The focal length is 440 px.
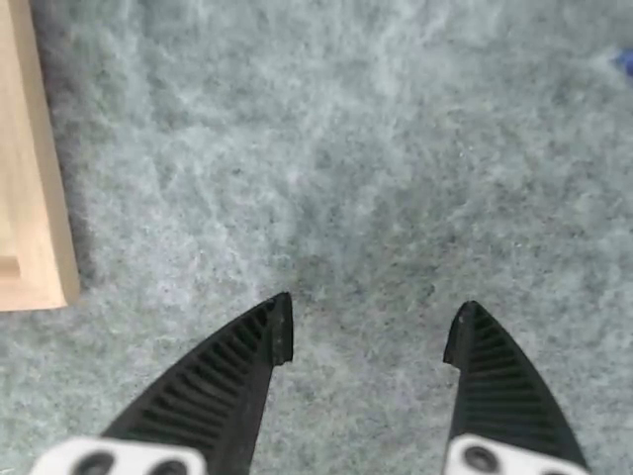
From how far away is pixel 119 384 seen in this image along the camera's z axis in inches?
5.34

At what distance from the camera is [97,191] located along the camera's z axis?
122mm

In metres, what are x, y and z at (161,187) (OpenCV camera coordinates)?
(-0.045, -0.014, 0.121)

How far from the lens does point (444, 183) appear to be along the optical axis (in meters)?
0.121

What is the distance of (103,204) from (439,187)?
9.2 cm

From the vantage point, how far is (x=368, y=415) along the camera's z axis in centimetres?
13.7

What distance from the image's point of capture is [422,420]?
0.450ft

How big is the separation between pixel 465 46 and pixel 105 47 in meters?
0.090

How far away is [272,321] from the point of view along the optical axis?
11.3 cm

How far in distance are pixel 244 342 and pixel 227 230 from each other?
0.110 ft

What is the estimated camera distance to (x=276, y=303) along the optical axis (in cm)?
12.0

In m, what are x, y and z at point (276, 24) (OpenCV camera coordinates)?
(-0.013, -0.053, 0.111)

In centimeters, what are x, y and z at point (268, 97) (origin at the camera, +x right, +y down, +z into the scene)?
(-1.5, -3.6, 11.5)

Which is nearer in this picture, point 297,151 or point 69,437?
point 297,151

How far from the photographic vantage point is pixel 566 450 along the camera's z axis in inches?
3.04

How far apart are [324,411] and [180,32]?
113 millimetres

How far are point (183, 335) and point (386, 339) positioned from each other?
6.0 centimetres

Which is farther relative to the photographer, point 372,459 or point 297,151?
point 372,459

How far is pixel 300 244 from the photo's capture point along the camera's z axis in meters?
0.125

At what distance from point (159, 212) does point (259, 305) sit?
0.124ft
